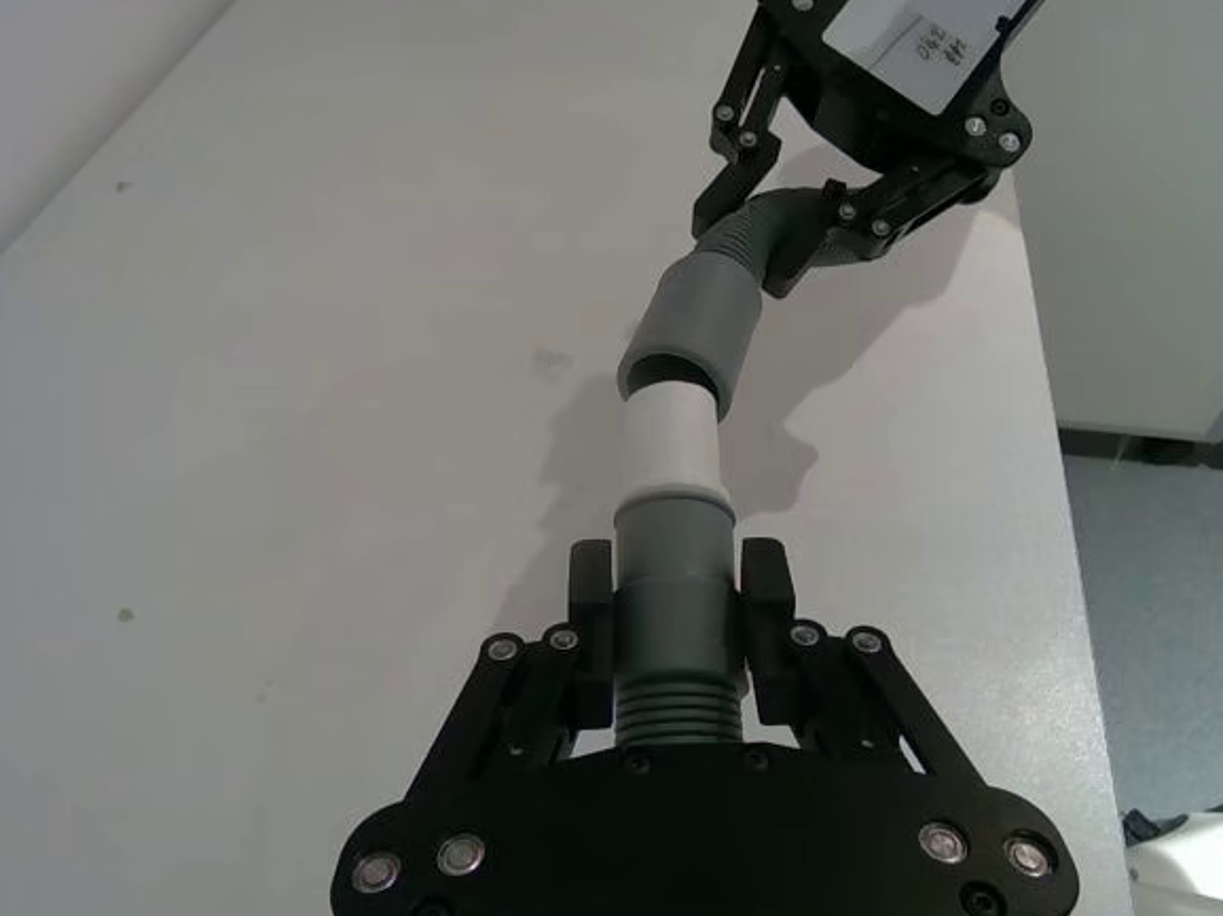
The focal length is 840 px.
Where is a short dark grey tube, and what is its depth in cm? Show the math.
Location: (680, 665)
Edge pixels: (616, 621), (733, 621)
Apparent size = 733 - 616 = 117 px
True size: about 2.2 cm
Depth = focal length * true size / apparent size = 840 * 2.2 / 117 = 15.8 cm
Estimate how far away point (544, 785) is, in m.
0.108
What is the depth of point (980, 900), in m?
0.096
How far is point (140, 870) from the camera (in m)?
0.224
